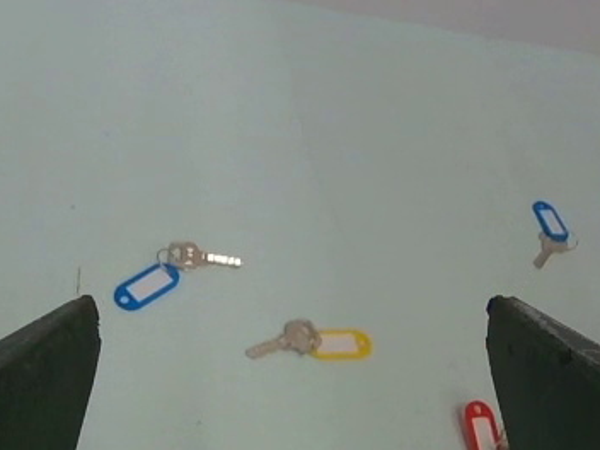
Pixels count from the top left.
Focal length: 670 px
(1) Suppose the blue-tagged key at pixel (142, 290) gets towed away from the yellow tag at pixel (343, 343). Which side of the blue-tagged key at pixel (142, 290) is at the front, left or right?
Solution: Left
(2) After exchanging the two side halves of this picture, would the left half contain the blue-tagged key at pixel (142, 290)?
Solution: No
